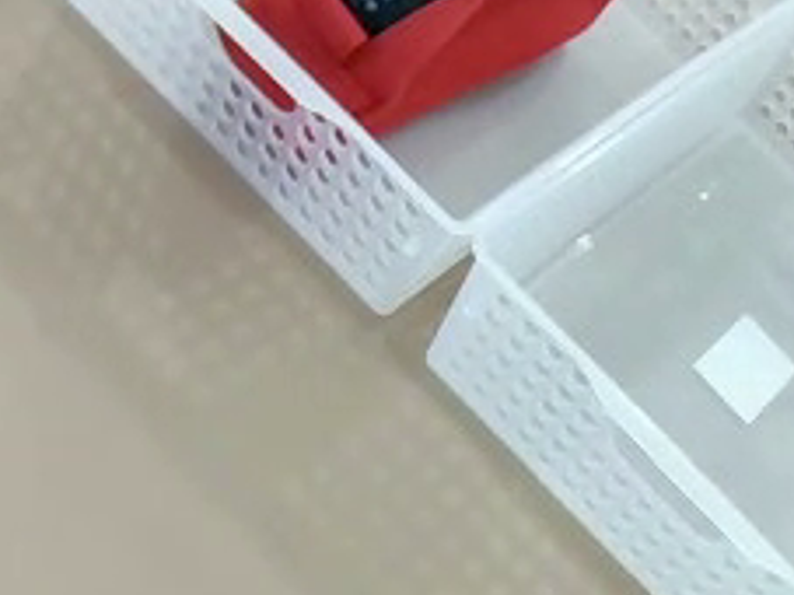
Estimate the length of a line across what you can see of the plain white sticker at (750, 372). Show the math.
Physical span ≈ 3.7 cm
Opposite edges: (717, 339), (776, 398)
Span in the image = √((776 - 717)² + (398 - 339)²) = 83 px
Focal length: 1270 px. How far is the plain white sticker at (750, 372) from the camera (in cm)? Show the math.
Depth = focal length · physical span / span in the image = 1270 · 3.7 / 83 = 56.6 cm
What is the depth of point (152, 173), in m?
0.465
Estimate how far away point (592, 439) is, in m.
0.440
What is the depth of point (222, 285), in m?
0.457
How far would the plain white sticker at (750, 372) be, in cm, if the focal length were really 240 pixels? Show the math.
Depth = focal length · physical span / span in the image = 240 · 3.7 / 83 = 10.7 cm
